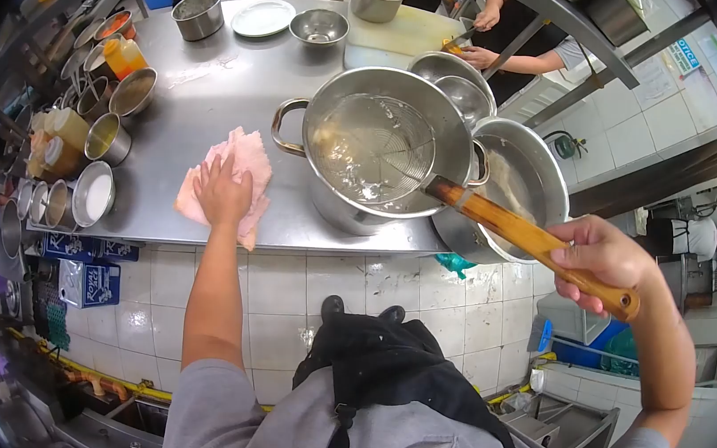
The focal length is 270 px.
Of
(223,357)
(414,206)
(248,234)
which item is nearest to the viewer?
(223,357)

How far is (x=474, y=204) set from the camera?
1.013ft

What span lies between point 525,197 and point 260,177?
0.604 meters

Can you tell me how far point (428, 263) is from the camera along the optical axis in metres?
1.518

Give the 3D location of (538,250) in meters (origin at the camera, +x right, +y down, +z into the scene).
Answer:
(0.184, 0.026, 0.233)

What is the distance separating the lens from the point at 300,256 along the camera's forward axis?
135.2 centimetres

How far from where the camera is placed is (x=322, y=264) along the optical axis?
4.484 feet

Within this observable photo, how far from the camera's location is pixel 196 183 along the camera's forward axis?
0.484 metres

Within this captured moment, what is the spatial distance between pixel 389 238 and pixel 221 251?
1.110 ft

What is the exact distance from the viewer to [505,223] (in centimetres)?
27.1

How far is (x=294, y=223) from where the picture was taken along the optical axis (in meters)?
0.545

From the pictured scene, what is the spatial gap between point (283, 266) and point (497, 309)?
133.8 centimetres

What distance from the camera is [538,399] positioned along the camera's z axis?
4.229 feet

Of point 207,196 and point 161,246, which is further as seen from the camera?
point 161,246

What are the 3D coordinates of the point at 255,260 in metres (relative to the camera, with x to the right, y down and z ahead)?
(-0.527, 0.183, 1.323)

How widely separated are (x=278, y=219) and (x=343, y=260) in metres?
0.870

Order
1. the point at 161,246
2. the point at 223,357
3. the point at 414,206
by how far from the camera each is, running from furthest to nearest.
the point at 161,246, the point at 414,206, the point at 223,357

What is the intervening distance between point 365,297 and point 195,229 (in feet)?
3.279

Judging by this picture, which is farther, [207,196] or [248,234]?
[248,234]

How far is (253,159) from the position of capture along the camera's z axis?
54.2cm

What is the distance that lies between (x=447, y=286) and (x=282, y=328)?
93.8cm

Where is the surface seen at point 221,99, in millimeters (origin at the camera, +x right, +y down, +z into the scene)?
(-340, -311, 567)
